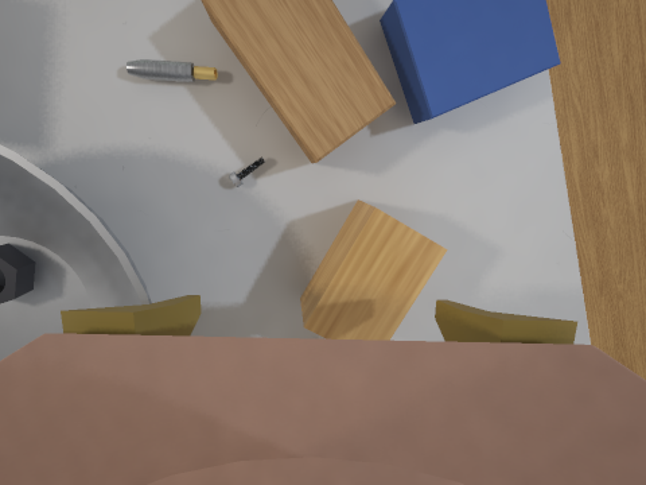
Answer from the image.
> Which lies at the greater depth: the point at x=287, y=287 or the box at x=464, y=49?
the point at x=287, y=287
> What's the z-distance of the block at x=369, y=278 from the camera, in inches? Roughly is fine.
7 inches
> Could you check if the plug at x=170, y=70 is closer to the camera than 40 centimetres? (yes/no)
yes
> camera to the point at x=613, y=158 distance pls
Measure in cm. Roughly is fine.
103 centimetres
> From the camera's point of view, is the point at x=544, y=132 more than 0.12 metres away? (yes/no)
yes
